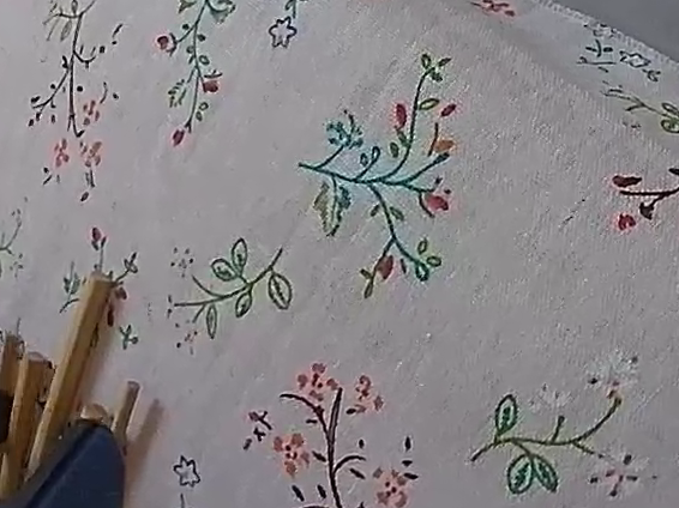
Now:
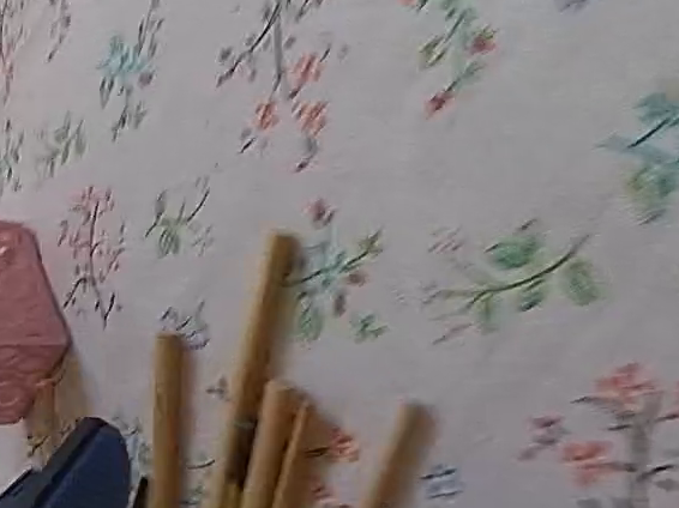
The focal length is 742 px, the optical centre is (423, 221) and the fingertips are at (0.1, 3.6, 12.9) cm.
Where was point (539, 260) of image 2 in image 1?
[247, 273]
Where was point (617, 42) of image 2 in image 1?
[312, 75]
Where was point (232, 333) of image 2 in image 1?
[40, 347]
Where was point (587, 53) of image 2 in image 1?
[288, 86]
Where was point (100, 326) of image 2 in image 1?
out of view
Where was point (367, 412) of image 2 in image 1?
[129, 412]
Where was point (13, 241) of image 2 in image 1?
out of view
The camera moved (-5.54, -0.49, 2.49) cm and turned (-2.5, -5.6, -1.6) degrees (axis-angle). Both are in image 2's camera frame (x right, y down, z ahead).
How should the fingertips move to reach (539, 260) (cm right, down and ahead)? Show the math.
In image 1: (247, 273)
Lens distortion: small
Corrected for the turn = (247, 273) rotated by (2.5, 5.6, 1.6) degrees = (321, 236)
Parallax in x = 321 - 539 = -218 px
Pixels from centre = 321 - 423 = -102 px
Depth = (focal length × move right - pixels from centre × move ahead) / parallax = (742 × (-5.54) - (-102) × 2.49) / (-218) = (-4110.68 - (-253.98)) / (-218) = -3856.7 / (-218) = 17.7 cm
Right of the camera = (x - centre x) × depth / focal length = (539 - 423) × 17.7 / 742 = 2.8 cm
Down from the camera = (y - centre y) × depth / focal length = (260 - 221) × 17.7 / 742 = 0.9 cm
Offset = (right, down, depth) - fingertips = (2.8, 0.9, 17.7) - (0.1, 3.6, 12.9) = (2.7, -2.7, 4.8) cm
Would the fingertips close on that exact spot? no
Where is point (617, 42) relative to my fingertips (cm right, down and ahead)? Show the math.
In image 1: (312, 75)
Lens distortion: small
Corrected for the turn = (312, 75) rotated by (2.5, 5.6, 1.6) degrees = (389, 41)
Parallax in x = 389 - 617 = -228 px
Pixels from centre = 389 - 423 = -34 px
Depth = (focal length × move right - pixels from centre × move ahead) / parallax = (742 × (-5.54) - (-34) × 2.49) / (-228) = (-4110.68 - (-84.66)) / (-228) = -4026.02 / (-228) = 17.7 cm
Right of the camera ≈ 4.8 cm
Down from the camera ≈ -4.5 cm
Offset = (right, down, depth) - fingertips = (4.8, -4.5, 17.7) - (0.1, 3.6, 12.9) = (4.7, -8.1, 4.8) cm
Would the fingertips close on that exact spot? no
